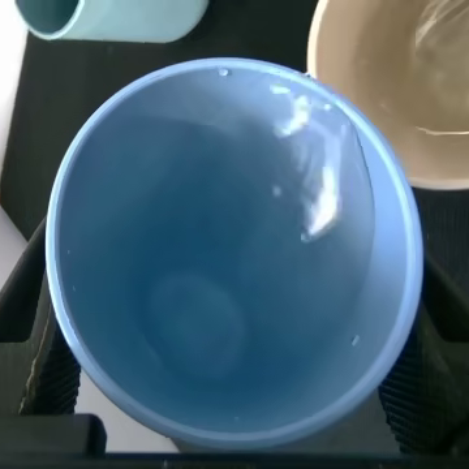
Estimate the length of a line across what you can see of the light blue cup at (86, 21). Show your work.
Physical size: about 10.5 cm
Edges: (25, 21), (198, 21)
Size in the image = 198 - 25 = 173 px
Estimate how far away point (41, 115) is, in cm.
42.9
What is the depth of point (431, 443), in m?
0.076
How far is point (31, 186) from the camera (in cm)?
48.0
